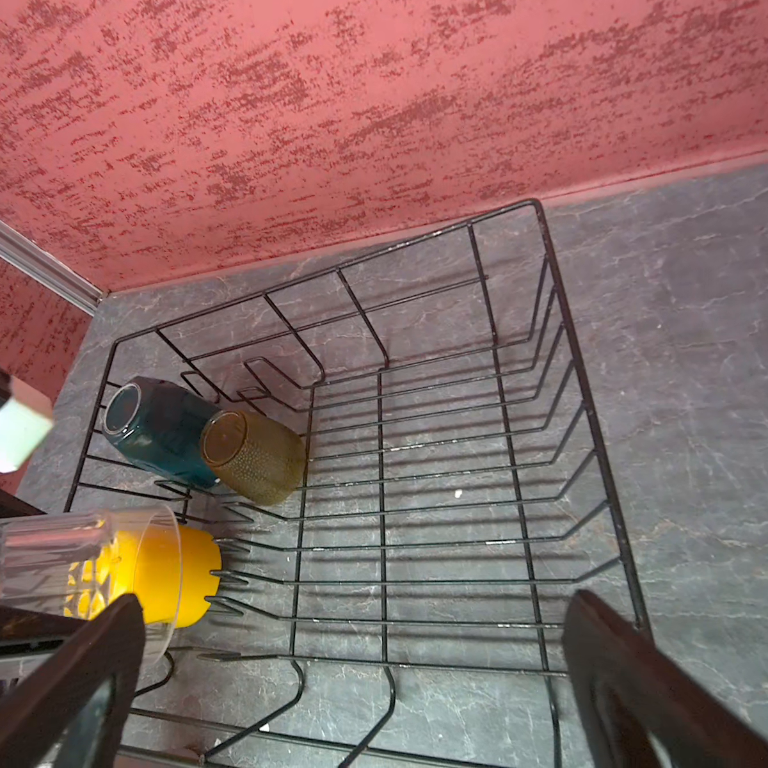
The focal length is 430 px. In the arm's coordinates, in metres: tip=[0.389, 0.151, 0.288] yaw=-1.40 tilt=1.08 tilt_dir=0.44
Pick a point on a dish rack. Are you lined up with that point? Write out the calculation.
Dish rack: pixel (374, 644)
Spot straight below the gripper: (518, 649)
Error right in the picture: about -0.110 m
Error up in the picture: about 0.004 m
Picture right, in the arm's axes = (cos(yaw), sin(yaw)) = (cos(-1.40), sin(-1.40)) = (0.170, -0.985)
Picture up, in the arm's axes = (-sin(yaw), cos(yaw)) = (0.985, 0.170)
Move = error right * picture right + error up * picture up = -0.110 * (0.170, -0.985) + 0.004 * (0.985, 0.170) = (-0.015, 0.109) m
Goal = tip + move = (0.389, 0.151) + (-0.015, 0.109) = (0.374, 0.260) m
Distance to move = sqrt((-0.015)^2 + 0.109^2) = 0.110 m
Lined up (within 0.02 m)? 0.110 >= 0.02, so no
